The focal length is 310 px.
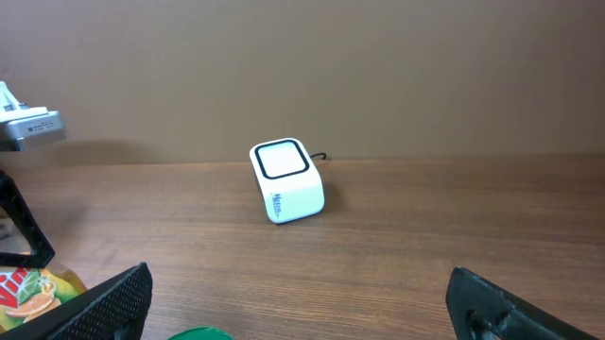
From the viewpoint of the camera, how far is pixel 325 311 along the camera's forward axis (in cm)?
30.4

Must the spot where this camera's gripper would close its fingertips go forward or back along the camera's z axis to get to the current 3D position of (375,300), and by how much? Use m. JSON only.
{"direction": "forward", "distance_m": 0.214}

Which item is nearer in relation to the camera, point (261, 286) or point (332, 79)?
point (261, 286)

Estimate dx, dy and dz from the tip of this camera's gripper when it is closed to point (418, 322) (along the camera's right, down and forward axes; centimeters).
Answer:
(11.0, 10.7, 18.5)

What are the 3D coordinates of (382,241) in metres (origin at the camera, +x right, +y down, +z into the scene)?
(0.105, 0.092, 0.389)

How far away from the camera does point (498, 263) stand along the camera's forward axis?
33.2 centimetres

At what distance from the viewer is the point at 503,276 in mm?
316

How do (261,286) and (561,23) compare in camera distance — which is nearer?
(261,286)

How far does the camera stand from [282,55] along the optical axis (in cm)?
56.3

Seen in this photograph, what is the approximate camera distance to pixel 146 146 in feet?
2.382

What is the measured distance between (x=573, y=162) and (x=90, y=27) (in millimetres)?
930

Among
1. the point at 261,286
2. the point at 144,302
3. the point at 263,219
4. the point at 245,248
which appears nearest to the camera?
the point at 144,302

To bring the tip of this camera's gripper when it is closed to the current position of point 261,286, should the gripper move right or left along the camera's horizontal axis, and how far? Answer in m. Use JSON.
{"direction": "left", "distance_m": 0.043}

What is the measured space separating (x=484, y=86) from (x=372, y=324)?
442mm

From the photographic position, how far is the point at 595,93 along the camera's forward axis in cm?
48.8

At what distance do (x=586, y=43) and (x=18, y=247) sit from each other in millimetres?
741

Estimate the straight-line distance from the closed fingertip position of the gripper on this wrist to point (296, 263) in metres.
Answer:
0.287

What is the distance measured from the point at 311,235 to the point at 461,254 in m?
0.183

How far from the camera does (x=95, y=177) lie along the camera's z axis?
70.8 centimetres

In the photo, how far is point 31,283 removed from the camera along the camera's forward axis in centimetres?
24.4

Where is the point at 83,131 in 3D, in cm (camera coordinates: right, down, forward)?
(-52.9, -9.2, 74.5)

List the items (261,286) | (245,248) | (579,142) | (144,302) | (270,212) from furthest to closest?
(579,142) > (270,212) > (245,248) > (261,286) > (144,302)

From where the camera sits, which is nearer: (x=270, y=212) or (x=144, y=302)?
(x=144, y=302)

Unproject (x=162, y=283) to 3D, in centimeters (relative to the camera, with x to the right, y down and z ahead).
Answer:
(-16.5, 13.8, 36.6)

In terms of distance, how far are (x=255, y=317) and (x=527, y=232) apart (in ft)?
1.103

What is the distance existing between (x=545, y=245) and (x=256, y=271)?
336 millimetres

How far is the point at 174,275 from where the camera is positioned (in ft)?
1.238
